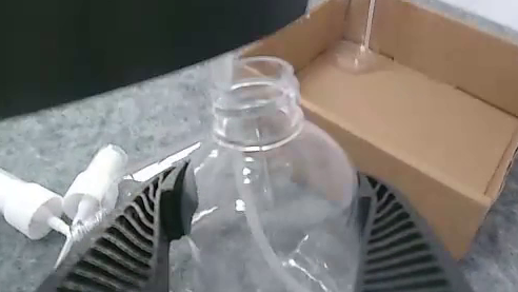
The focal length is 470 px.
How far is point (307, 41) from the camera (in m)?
0.354
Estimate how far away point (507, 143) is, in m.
0.321
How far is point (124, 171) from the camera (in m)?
0.273
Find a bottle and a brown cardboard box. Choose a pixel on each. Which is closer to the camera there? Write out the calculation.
Bottle: at (293, 167), depth ≈ 11.5 cm
Brown cardboard box: at (435, 123), depth ≈ 33.1 cm
Compare the depths: 11.5 < 33.1
Closer to the camera: bottle
